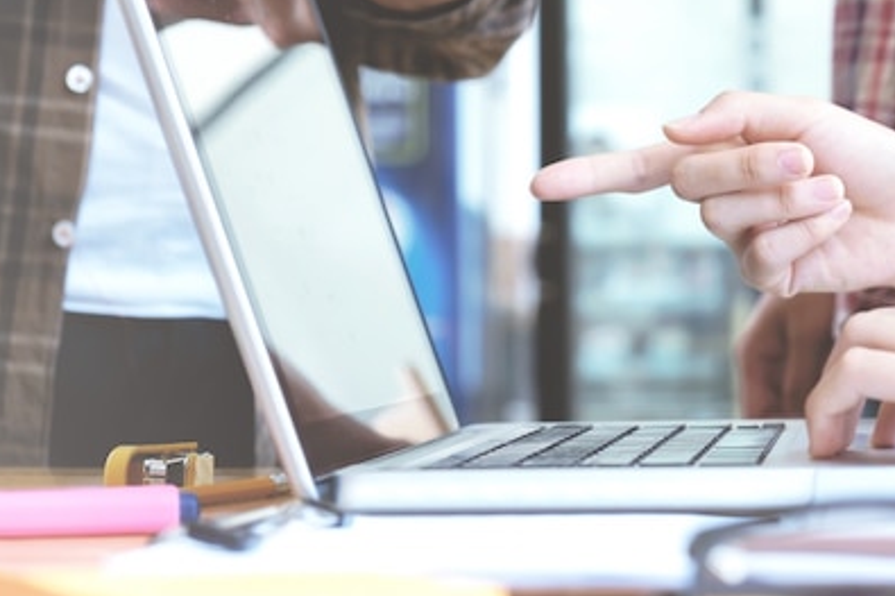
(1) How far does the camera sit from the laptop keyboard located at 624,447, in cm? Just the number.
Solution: 78.4
